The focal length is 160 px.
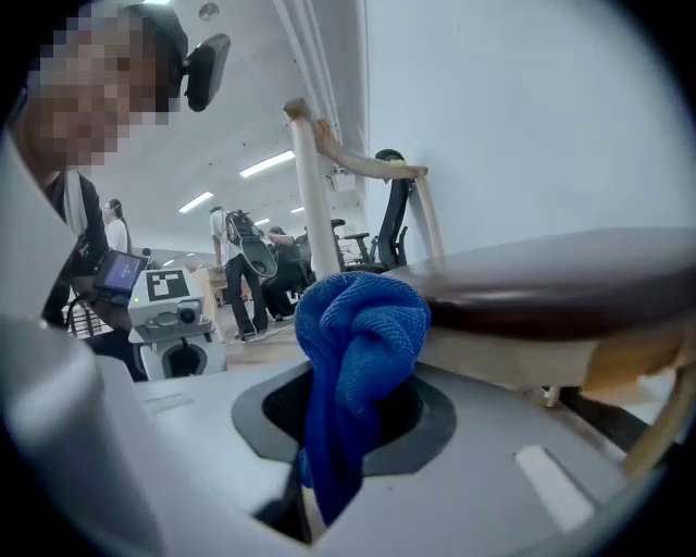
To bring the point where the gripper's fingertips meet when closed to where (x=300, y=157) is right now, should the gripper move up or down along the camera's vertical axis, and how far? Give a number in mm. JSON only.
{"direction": "up", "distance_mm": 195}

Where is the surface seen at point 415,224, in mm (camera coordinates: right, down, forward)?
(490, -357, 1108)

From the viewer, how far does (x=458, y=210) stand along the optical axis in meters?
0.606

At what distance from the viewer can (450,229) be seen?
0.706m

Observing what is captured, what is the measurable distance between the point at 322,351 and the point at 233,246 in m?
1.880

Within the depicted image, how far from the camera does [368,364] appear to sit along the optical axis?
63 millimetres

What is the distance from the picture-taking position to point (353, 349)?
2.71 inches

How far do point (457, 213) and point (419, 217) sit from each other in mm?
415

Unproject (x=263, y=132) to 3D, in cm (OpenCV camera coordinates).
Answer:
(-167.6, -283.0, 244.6)

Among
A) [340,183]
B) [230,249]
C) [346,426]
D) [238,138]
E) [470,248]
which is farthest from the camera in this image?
[340,183]

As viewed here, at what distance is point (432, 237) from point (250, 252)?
164.7 centimetres

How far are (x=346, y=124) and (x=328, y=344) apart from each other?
380.0 cm

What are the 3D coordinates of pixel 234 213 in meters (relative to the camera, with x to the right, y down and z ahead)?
(-1.222, -0.651, 1.506)

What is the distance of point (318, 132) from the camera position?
204mm

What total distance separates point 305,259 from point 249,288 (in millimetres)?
773

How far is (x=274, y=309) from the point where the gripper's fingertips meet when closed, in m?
2.144

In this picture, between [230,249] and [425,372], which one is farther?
[230,249]

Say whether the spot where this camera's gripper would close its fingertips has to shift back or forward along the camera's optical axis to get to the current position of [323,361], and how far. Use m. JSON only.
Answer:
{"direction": "back", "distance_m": 0.033}

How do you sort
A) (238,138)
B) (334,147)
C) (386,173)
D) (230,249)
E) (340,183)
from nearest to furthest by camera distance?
(334,147)
(386,173)
(230,249)
(238,138)
(340,183)

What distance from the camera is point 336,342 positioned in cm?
7.3

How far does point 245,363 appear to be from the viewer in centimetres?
88.8

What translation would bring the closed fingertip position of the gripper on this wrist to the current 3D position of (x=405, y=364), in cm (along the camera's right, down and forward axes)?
(3.1, -1.5, -4.5)

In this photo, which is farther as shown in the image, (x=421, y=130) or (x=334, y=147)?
(x=421, y=130)

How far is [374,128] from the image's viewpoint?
1.456 meters

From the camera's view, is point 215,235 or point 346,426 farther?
point 215,235

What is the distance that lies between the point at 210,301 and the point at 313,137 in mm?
1832

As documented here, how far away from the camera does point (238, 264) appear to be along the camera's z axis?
154.7 cm
